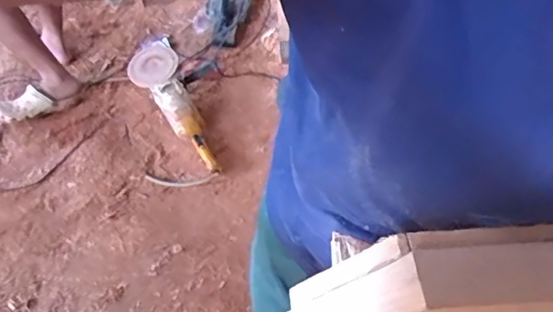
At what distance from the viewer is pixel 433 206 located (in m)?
0.250

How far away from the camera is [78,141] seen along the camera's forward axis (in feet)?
5.879

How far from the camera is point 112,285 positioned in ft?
4.638

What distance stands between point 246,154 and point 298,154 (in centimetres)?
136.4

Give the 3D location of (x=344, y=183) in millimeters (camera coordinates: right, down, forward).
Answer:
(42, 17, 310)

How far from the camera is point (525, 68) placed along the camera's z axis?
0.610 feet

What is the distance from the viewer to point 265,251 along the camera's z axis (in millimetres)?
591

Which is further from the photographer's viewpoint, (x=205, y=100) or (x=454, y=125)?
(x=205, y=100)

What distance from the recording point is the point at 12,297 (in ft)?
4.577

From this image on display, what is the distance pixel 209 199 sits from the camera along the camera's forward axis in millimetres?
1585

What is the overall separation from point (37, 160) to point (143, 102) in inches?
16.81

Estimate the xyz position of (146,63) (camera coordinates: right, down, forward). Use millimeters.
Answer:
(-461, -328, 1780)

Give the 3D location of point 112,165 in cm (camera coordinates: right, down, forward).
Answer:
(-55.9, 3.1, 170.7)

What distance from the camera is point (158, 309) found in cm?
135.6

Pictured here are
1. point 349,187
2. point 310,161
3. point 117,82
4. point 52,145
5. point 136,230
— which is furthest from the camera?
point 117,82

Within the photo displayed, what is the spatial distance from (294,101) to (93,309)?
1.214 meters

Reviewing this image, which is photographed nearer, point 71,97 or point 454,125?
point 454,125

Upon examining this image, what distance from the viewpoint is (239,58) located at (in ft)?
6.583

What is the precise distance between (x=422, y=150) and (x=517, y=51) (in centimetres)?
6.7

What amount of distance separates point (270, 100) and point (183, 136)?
0.353 metres

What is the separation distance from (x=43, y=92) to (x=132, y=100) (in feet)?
1.013

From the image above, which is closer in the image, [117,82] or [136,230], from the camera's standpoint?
[136,230]

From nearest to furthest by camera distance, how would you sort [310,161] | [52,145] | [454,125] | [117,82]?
1. [454,125]
2. [310,161]
3. [52,145]
4. [117,82]
